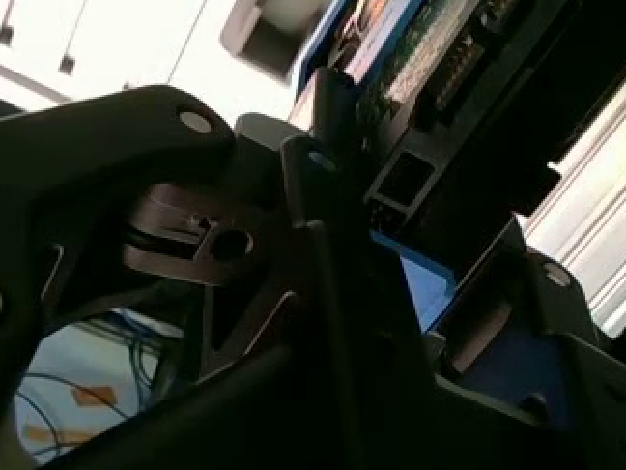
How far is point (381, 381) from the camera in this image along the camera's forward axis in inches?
3.20

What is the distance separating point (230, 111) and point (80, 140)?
1.281ft

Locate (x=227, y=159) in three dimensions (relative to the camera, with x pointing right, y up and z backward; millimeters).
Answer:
(-13, 11, -115)

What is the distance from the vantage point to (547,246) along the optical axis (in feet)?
1.73

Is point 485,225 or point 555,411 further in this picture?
point 485,225

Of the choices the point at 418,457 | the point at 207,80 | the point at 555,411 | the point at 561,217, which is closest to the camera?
the point at 418,457

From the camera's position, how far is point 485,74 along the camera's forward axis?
0.377 ft

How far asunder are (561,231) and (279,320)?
0.46 m

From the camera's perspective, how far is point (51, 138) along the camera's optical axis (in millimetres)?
99

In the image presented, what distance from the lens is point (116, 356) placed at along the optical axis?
4.996 ft

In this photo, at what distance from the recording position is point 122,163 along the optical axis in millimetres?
100

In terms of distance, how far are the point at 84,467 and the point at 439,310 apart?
0.258 feet

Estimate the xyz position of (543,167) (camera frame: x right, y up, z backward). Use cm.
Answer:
(3.7, 1.1, -12.1)

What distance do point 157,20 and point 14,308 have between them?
16.11 inches

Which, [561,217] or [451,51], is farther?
[561,217]

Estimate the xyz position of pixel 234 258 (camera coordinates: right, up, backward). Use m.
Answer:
(-0.012, -0.003, -0.118)

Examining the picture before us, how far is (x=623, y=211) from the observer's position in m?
0.51

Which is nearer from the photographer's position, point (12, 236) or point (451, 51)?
point (12, 236)

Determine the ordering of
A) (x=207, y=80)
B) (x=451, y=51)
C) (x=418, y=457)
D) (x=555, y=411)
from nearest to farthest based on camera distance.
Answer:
1. (x=418, y=457)
2. (x=555, y=411)
3. (x=451, y=51)
4. (x=207, y=80)

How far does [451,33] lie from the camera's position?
117 millimetres

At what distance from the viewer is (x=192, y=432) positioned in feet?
0.24
